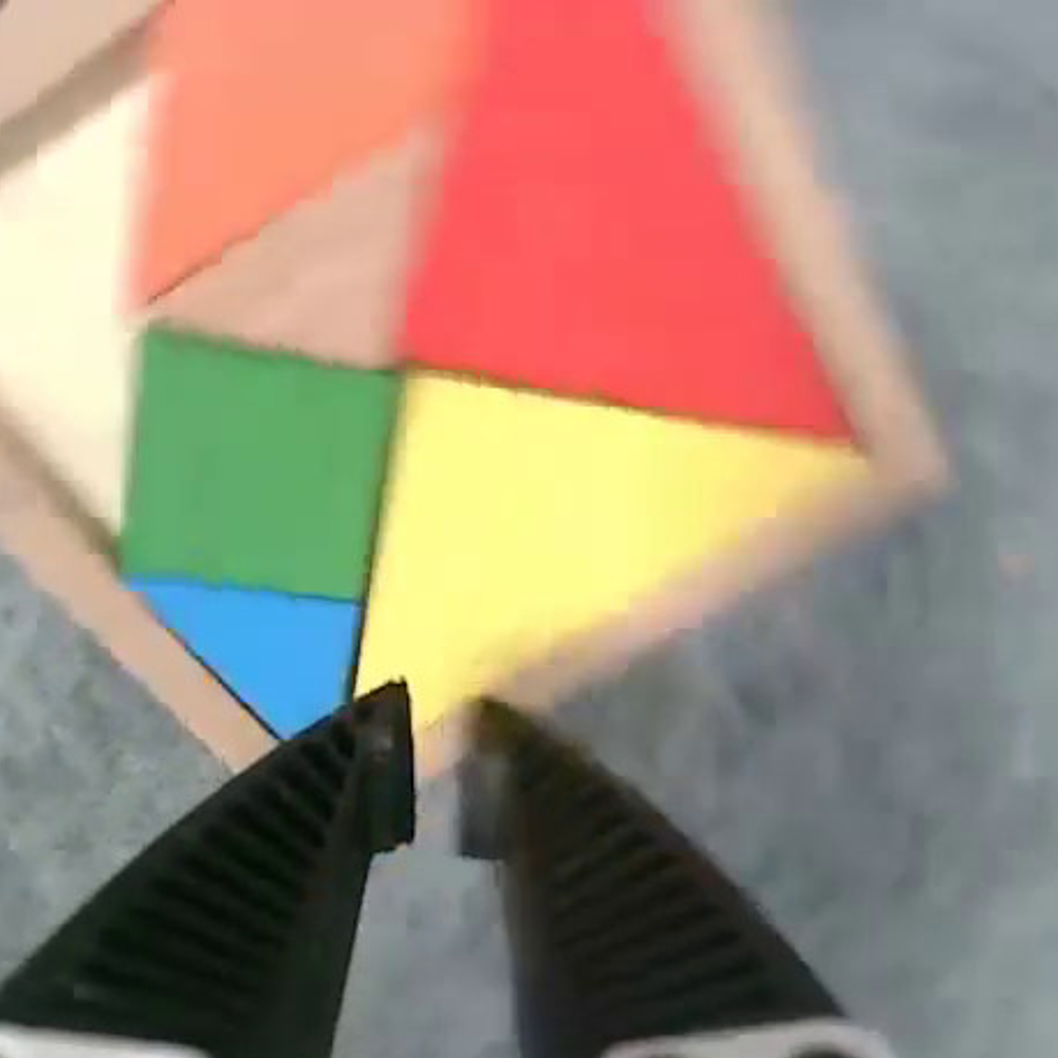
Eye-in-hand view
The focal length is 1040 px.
Down or up: in the picture, where is the yellow triangle at 574,532 compared with the red triangle at 620,257? Down.
Is the green square more than 23 millimeters wide? Yes.
The green square is fixed in place; which horizontal direction should the yellow triangle at 574,532 be shifted to reach it? Left.
Taking the green square as the reference point, is the red triangle at 620,257 to the right or to the left in the picture? Right.
Down or up in the picture: which way must the red triangle at 620,257 go to end up at the green square? Down.
